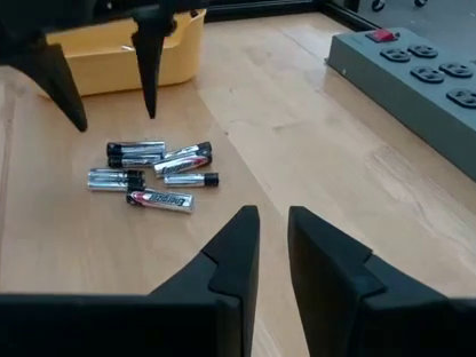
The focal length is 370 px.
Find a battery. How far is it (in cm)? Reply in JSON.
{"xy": [174, 180], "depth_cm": 29.0}
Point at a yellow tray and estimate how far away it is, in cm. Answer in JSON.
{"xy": [90, 41], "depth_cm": 47.4}
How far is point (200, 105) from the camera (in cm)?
39.2
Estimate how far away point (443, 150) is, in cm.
33.7
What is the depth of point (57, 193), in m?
0.28
